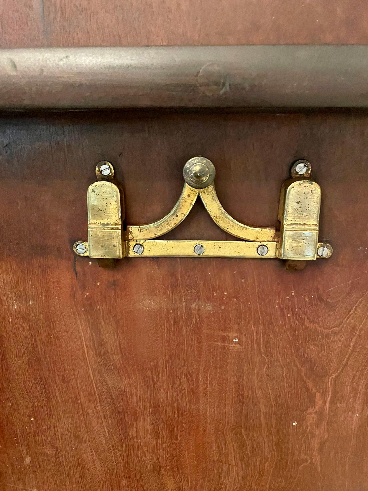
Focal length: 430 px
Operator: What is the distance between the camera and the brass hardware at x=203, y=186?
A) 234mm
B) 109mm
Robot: A
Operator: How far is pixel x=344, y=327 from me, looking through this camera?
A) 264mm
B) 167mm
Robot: A
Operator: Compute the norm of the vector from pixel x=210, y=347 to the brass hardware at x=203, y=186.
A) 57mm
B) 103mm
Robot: B
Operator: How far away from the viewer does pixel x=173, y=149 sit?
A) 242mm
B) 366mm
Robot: A
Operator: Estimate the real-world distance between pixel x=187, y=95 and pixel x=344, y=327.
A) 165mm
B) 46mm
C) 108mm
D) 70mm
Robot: A
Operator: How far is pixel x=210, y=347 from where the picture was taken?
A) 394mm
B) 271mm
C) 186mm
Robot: B
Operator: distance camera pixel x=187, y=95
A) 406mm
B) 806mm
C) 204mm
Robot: C
